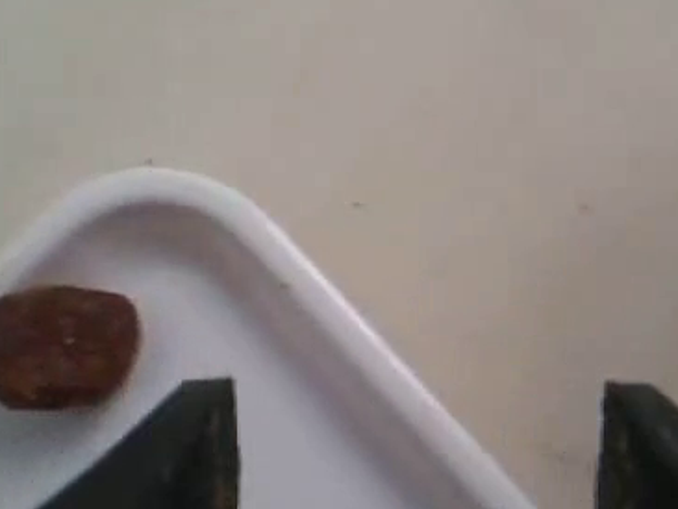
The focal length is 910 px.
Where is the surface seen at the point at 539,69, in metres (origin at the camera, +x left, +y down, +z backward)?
(-0.037, -0.034, -0.166)

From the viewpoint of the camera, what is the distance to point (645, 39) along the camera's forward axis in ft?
0.530

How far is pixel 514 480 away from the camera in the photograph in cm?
16.7

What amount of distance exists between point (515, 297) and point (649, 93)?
0.045 metres

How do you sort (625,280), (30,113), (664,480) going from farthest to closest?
1. (30,113)
2. (625,280)
3. (664,480)

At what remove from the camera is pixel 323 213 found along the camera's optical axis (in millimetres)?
174

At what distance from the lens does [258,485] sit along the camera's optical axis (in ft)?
0.580

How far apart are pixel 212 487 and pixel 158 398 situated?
2.94 inches

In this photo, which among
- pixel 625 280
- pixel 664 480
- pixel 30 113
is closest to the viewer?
pixel 664 480

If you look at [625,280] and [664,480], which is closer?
[664,480]

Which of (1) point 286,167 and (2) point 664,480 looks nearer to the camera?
(2) point 664,480

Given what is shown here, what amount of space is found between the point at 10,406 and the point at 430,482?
76 mm

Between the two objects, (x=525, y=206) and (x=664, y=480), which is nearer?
(x=664, y=480)

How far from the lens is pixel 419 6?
171 mm

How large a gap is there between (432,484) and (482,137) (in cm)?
6.5

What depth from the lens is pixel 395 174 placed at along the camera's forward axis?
6.75 inches

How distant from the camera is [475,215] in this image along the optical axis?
0.552ft

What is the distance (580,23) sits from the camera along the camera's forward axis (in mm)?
164

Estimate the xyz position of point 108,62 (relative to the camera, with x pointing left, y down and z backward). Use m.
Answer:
(0.046, -0.038, -0.184)

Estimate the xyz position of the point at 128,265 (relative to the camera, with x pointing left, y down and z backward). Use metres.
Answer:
(0.040, 0.002, -0.181)

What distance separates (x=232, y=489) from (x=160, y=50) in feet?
0.316

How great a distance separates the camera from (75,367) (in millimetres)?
165

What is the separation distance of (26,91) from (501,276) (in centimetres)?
10.1
